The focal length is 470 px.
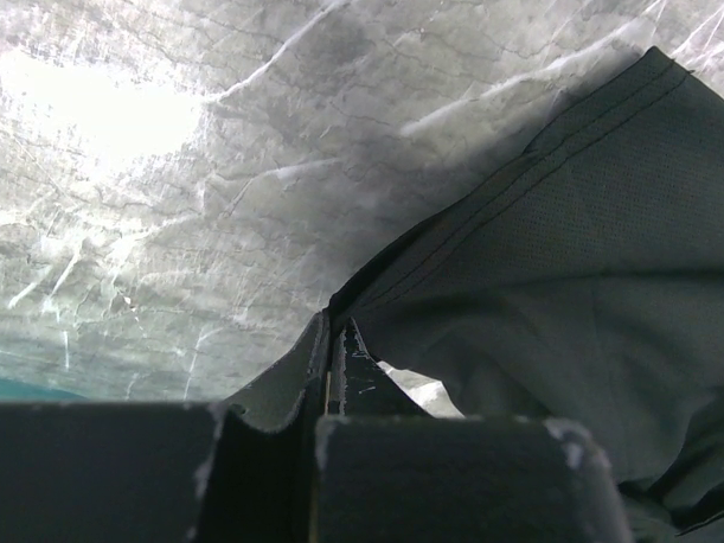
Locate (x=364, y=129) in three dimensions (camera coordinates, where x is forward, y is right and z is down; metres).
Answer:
(0.152, 0.001, -0.046)

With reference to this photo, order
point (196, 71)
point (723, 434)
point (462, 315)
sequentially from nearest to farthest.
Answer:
point (196, 71) < point (462, 315) < point (723, 434)

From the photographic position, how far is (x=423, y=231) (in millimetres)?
174

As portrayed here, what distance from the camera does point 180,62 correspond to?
13.0cm

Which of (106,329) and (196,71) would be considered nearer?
(196,71)

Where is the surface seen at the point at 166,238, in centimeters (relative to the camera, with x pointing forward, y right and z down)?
(15.9, -6.8, -1.1)

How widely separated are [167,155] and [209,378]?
98mm

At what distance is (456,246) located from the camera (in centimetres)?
18.1

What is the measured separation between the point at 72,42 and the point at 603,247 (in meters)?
0.20

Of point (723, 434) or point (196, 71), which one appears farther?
point (723, 434)

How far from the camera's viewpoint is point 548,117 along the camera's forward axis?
16.2cm

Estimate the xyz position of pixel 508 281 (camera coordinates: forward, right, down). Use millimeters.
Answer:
(194, 61, 4)

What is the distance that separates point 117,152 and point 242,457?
0.13m

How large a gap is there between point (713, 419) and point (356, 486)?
0.33m

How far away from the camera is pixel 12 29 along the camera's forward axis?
119mm

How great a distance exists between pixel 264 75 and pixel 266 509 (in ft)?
0.40

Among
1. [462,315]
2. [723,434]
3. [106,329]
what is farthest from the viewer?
[723,434]

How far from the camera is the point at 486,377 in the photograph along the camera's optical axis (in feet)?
0.73

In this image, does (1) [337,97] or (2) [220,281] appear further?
(2) [220,281]

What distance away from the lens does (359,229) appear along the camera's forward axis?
172 millimetres

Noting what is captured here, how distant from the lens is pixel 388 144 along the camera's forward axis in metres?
0.16

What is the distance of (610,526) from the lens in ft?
0.10
